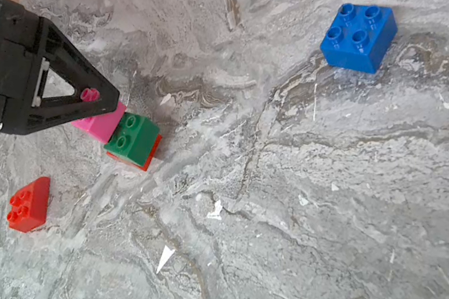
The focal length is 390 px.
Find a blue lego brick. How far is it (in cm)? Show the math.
Position in the image: (358, 37)
Edge pixels: (332, 23), (387, 50)
Span in pixels = √((387 - 332)² + (50 - 23)²) = 61 px
Physical span ≈ 3.6 cm
Distance = focal length · physical span / span in pixels = 390 · 3.6 / 61 = 23.0 cm
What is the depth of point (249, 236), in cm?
24.8
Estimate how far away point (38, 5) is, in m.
0.646
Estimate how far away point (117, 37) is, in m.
0.448
